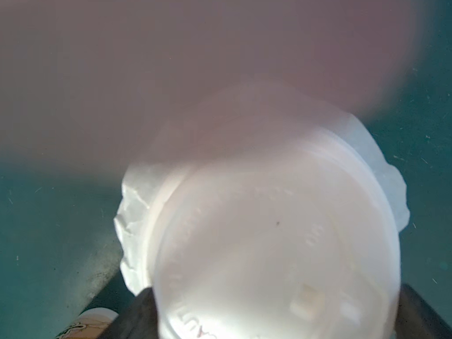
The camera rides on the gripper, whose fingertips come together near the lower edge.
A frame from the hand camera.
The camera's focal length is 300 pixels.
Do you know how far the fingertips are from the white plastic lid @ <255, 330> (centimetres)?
1.7 cm
